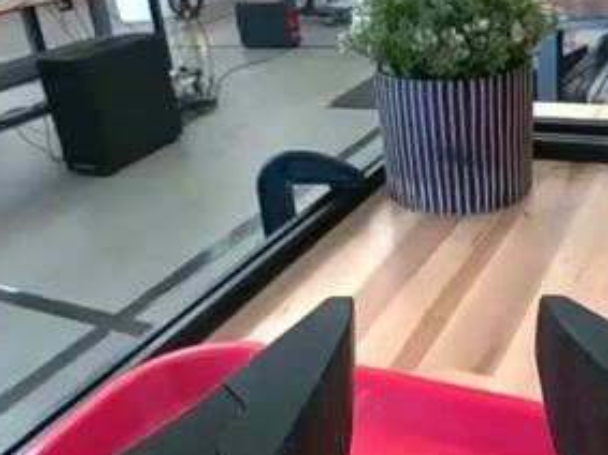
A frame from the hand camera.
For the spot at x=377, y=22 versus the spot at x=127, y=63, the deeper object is the spot at x=127, y=63.
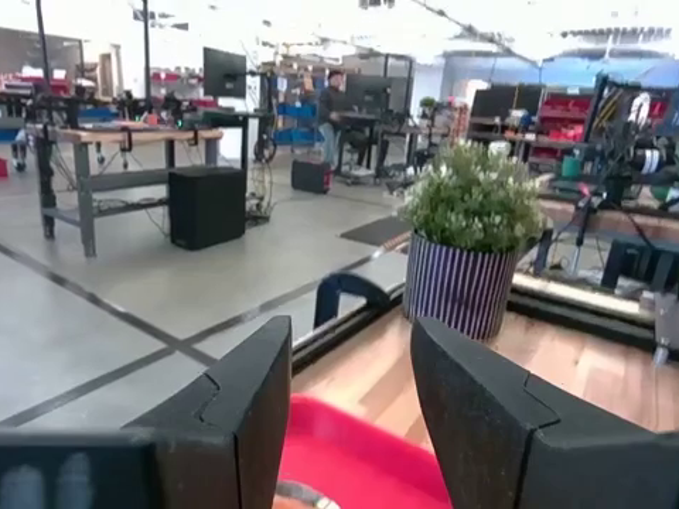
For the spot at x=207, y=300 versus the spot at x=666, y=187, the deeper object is the spot at x=207, y=300.
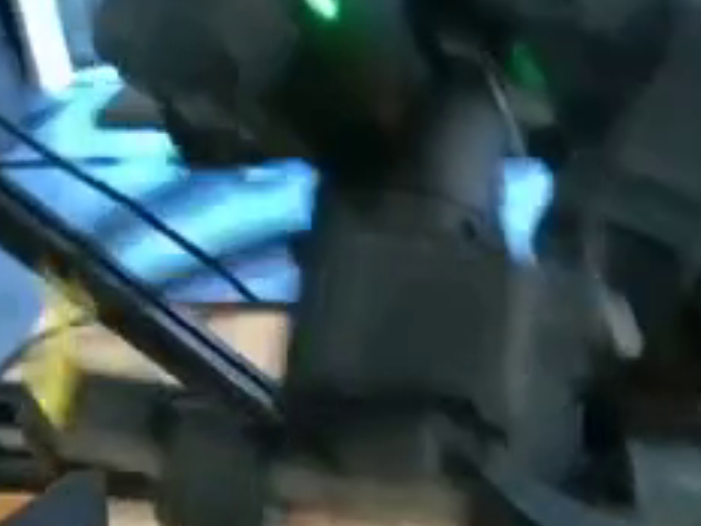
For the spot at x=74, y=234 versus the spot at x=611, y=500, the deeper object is the spot at x=74, y=234.
